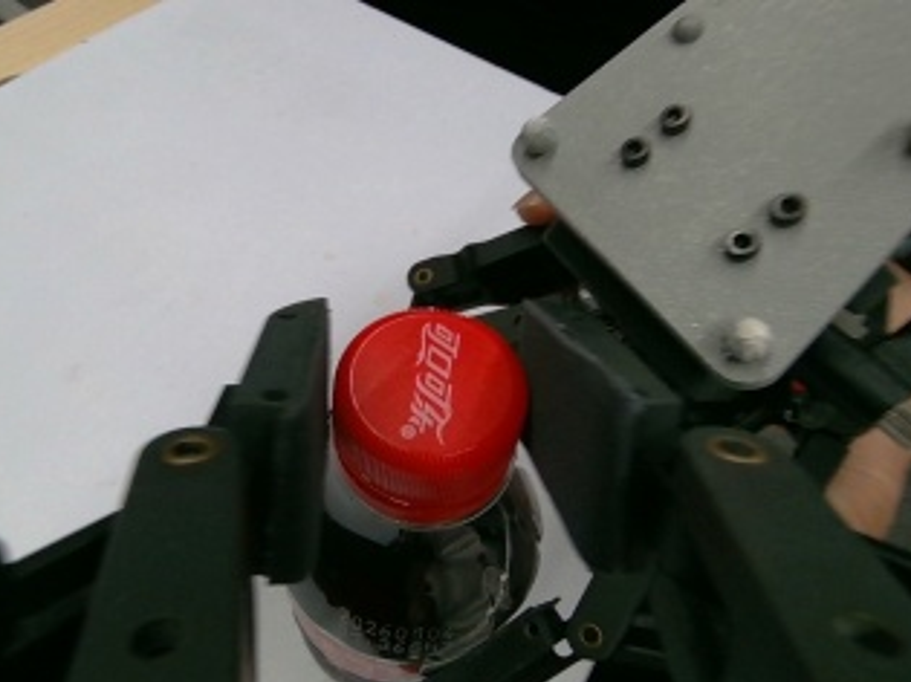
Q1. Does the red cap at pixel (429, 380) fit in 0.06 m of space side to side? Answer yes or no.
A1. yes

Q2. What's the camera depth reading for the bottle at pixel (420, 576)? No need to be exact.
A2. 0.13 m

